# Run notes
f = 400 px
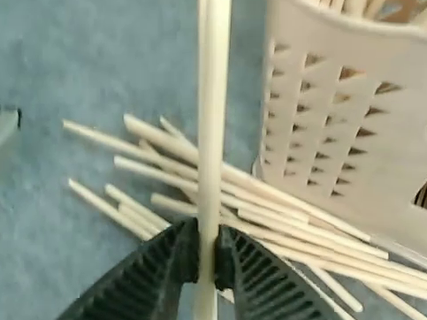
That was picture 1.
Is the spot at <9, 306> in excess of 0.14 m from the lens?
Yes.
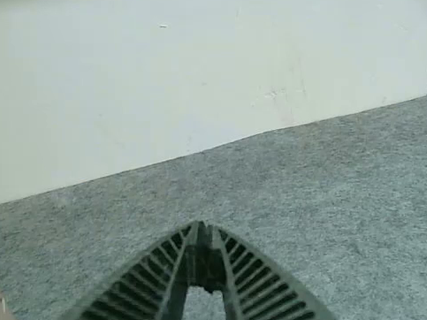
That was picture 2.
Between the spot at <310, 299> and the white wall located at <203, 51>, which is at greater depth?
The white wall located at <203, 51>.
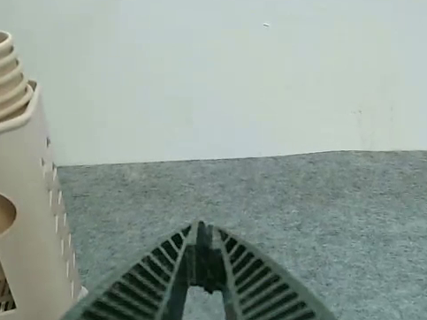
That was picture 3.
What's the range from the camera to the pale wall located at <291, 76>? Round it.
0.45 m.
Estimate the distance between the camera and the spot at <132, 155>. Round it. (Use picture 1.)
0.30 m.
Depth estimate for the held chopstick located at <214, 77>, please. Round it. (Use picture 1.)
0.11 m.
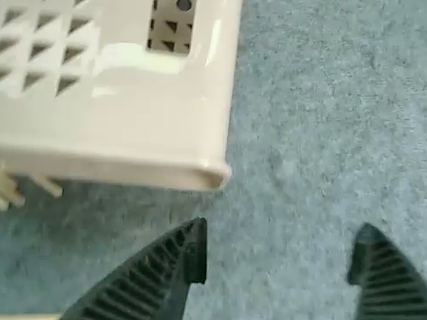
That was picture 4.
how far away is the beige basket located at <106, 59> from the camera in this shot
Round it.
0.20 m.
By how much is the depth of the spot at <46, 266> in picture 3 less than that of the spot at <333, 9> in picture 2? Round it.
0.26 m.
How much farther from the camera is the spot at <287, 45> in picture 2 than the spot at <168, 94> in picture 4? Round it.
0.28 m.
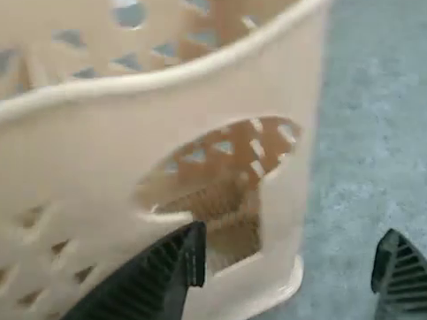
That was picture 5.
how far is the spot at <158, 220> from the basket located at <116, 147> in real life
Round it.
0.03 m.
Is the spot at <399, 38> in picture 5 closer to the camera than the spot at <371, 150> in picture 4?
No.
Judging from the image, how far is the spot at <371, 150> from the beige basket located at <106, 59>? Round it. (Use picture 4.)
0.18 m.
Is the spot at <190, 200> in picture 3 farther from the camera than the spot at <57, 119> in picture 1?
Yes.
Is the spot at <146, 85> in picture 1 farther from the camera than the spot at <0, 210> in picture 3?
Yes.
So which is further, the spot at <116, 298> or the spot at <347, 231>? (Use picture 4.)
The spot at <347, 231>.
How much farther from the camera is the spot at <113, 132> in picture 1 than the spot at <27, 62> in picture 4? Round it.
0.11 m.
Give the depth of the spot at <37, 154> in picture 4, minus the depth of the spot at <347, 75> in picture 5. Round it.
-0.12 m.
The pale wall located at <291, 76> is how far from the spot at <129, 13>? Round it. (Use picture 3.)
0.19 m.
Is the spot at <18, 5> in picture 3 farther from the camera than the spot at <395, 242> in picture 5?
Yes.
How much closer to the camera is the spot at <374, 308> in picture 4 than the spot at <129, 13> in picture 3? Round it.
0.33 m.
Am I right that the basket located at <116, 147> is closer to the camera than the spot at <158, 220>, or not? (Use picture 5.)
Yes.
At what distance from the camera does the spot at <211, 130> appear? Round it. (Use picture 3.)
0.47 m.
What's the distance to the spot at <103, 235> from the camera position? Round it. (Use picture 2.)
0.38 m.
